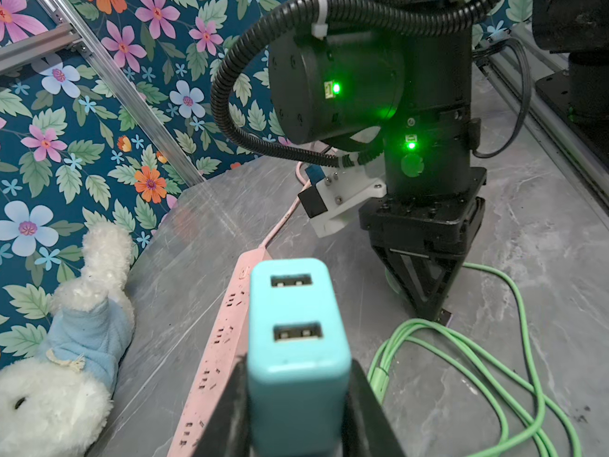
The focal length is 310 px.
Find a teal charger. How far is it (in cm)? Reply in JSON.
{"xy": [298, 347], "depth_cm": 7.5}
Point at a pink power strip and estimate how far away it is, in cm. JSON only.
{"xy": [226, 345], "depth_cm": 32.7}
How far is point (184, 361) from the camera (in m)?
0.381
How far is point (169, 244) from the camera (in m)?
0.645
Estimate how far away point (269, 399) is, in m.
0.072
